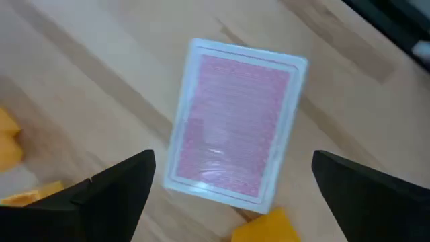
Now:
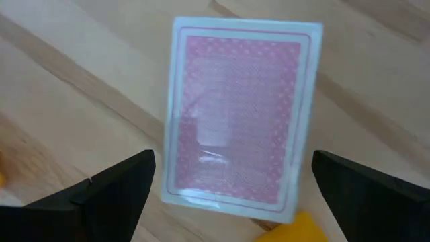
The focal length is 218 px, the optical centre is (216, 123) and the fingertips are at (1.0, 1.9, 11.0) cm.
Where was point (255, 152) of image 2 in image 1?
[245, 154]
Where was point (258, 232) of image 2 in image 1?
[239, 221]
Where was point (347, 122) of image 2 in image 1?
[319, 136]
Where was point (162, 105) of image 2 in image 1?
[173, 107]
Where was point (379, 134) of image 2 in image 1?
[344, 149]
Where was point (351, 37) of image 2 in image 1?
[330, 71]
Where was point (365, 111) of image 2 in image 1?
[335, 130]
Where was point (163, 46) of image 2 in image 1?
[178, 57]
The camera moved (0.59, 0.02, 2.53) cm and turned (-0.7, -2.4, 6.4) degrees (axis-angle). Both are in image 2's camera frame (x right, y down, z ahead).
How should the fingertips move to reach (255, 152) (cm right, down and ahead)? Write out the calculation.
Match in image 1: (245, 154)
Lens distortion: small
Without the rotation = (245, 154) rotated by (0.7, 2.4, -6.4) degrees = (257, 148)
Shift in y = 148 − 152 = -4 px, too small to triangulate
Estimated depth ≈ 9.9 cm
Right of the camera = (x − centre x) × depth / focal length = (255 − 216) × 9.9 / 218 = 1.8 cm
Down from the camera = (y − centre y) × depth / focal length = (152 − 123) × 9.9 / 218 = 1.3 cm
Offset = (right, down, depth) − fingertips = (1.8, 1.3, 9.9) − (1.0, 1.9, 11.0) = (0.8, -0.6, -1.1) cm
Between the fingers? yes
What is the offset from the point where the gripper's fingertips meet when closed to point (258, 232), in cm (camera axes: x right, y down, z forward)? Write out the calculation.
Match in image 1: (239, 221)
Lens distortion: small
Without the rotation = (239, 221) rotated by (0.7, 2.4, -6.4) degrees = (259, 215)
Shift in y = 215 − 232 = -17 px
Pixels from centre = 215 − 123 = 92 px
Depth = (focal length × move down − pixels from centre × move ahead) / shift = (218 × 0.02 − 92 × 2.53) / (-17) = (4.36 − 232.76) / (-17) = -228.4 / (-17) = 13.4 cm
Right of the camera = (x − centre x) × depth / focal length = (258 − 216) × 13.4 / 218 = 2.6 cm
Down from the camera = (y − centre y) × depth / focal length = (232 − 123) × 13.4 / 218 = 6.7 cm
Offset = (right, down, depth) − fingertips = (2.6, 6.7, 13.4) − (1.0, 1.9, 11.0) = (1.6, 4.8, 2.4) cm
Between the fingers? no
